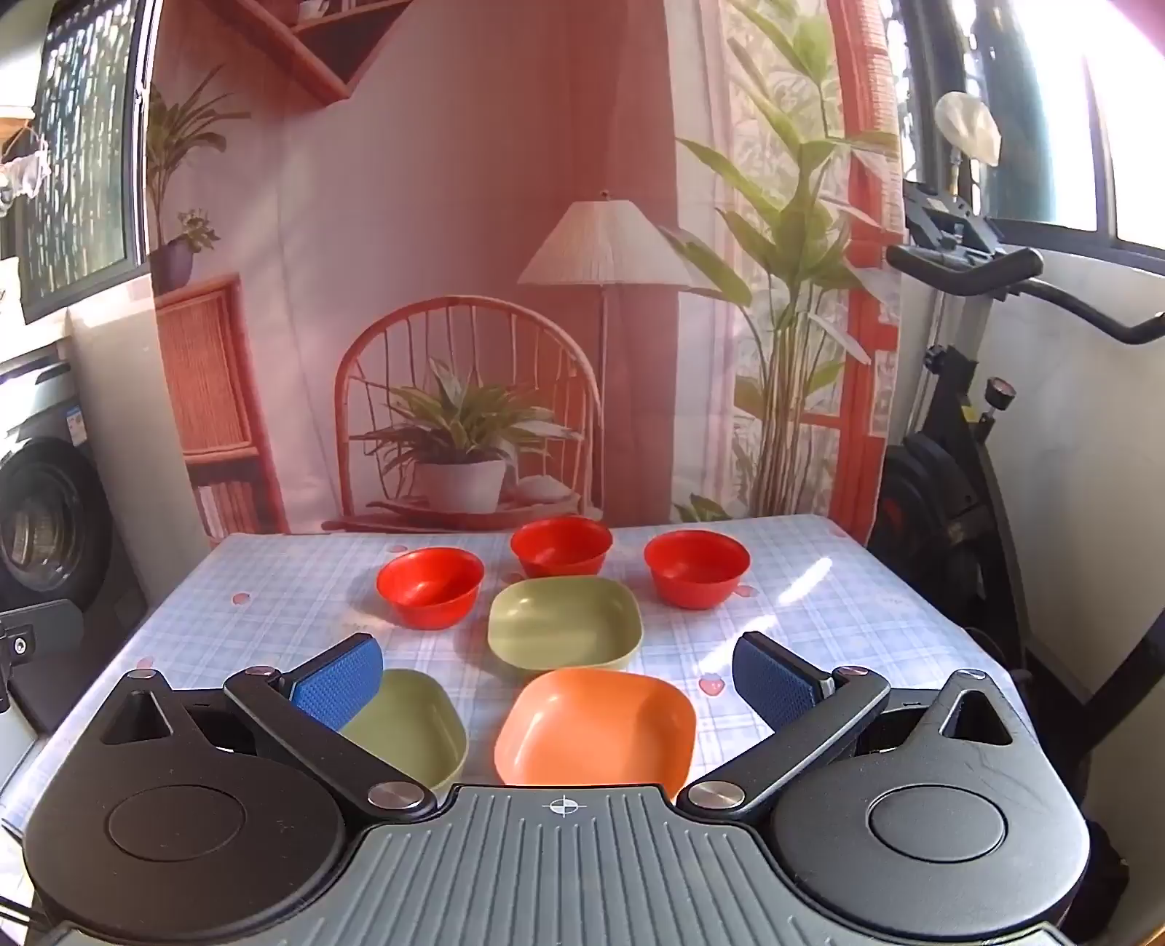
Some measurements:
Turned upside down by a half turn, would the image show the blue checked cloth seen at (x=264, y=599) in its left half? no
From which side should air be blown at the blue checked cloth seen at (x=264, y=599) to move it toward the photo's middle, right or left? left
